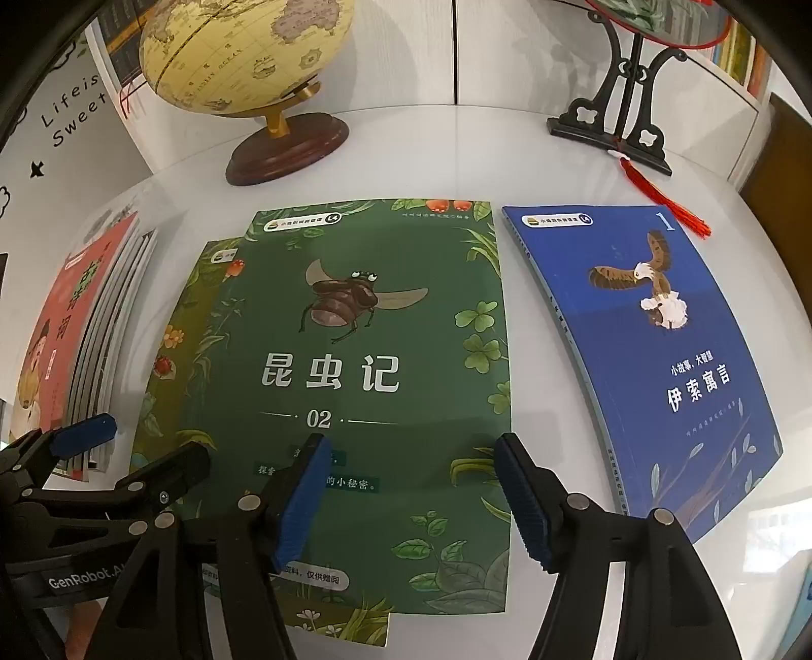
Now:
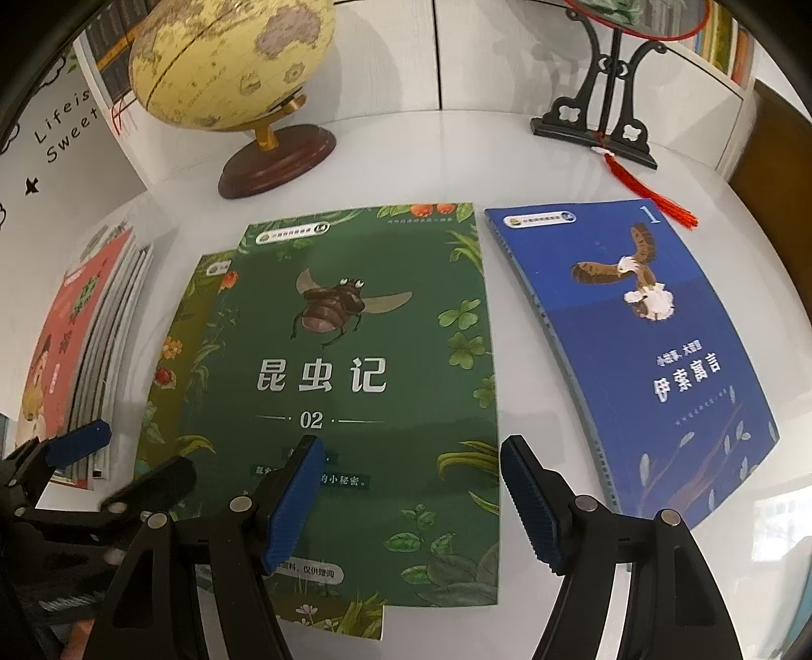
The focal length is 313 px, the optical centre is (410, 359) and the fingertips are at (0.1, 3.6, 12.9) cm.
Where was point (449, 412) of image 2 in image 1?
[462, 416]
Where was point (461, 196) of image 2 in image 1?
[476, 194]
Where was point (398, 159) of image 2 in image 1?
[413, 152]
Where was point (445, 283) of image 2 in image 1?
[461, 282]
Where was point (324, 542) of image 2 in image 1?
[329, 547]
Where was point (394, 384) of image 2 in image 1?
[406, 384]
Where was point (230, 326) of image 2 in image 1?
[234, 316]
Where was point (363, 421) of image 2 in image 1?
[374, 422]
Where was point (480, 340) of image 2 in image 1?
[496, 344]
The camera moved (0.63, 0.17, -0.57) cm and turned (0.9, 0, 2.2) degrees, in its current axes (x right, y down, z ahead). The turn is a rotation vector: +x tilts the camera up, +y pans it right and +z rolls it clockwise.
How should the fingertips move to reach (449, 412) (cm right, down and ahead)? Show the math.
Match in image 1: (462, 416)
Lens distortion: too large to triangulate
Depth ≈ 13.0 cm
Right of the camera = (x - centre x) · depth / focal length = (449 - 410) · 13.0 / 313 = 1.6 cm
Down from the camera = (y - centre y) · depth / focal length = (412 - 359) · 13.0 / 313 = 2.2 cm
Offset = (right, down, depth) - fingertips = (1.6, 2.2, 13.0) - (0.1, 3.6, 12.9) = (1.5, -1.4, 0.1) cm
Would closing now pinch that exact spot? maybe
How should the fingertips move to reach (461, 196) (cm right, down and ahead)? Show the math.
Match in image 1: (476, 194)
Lens distortion: too large to triangulate
Depth ≈ 20.7 cm
Right of the camera ≈ 3.7 cm
Down from the camera ≈ -12.1 cm
Offset = (right, down, depth) - fingertips = (3.7, -12.1, 20.7) - (0.1, 3.6, 12.9) = (3.6, -15.7, 7.8) cm
Would closing now pinch that exact spot? no
